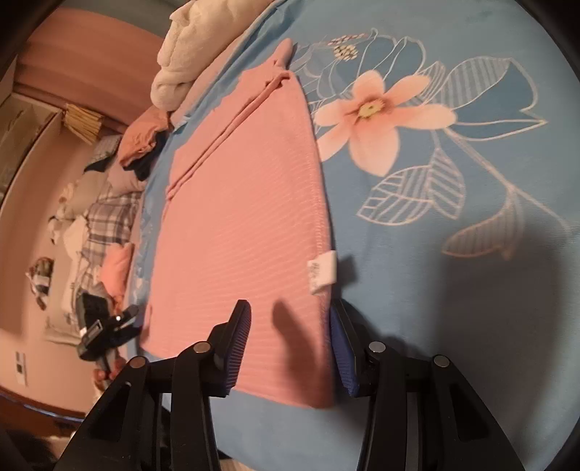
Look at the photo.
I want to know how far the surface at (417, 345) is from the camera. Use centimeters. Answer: The distance from the camera to the surface at (417, 345) comes out to 8.2 cm.
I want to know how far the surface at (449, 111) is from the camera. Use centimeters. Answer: The distance from the camera to the surface at (449, 111) comes out to 9.4 cm.
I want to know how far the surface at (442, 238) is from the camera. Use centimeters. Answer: The distance from the camera to the surface at (442, 238) comes out to 8.8 cm.
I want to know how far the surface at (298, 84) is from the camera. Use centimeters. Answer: The distance from the camera to the surface at (298, 84) comes out to 21.0 cm.
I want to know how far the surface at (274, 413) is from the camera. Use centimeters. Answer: The distance from the camera to the surface at (274, 413) comes out to 12.0 cm.
